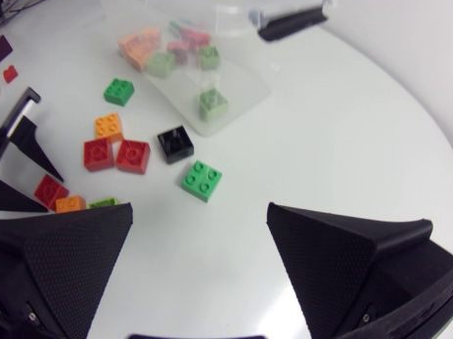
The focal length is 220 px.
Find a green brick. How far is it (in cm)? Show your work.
Position in the image: (203, 179)
Edges: (186, 172), (215, 188)
Span in the image = sqrt((215 - 186)^2 + (188 - 172)^2) = 33 px
True span: about 3.4 cm
Distance from the camera = focal length * true span / span in the image = 220 * 3.4 / 33 = 22.7 cm
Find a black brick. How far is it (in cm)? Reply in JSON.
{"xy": [175, 142], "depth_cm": 24.8}
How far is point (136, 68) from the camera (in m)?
0.323
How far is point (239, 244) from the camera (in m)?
0.214
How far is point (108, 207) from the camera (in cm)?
8.3
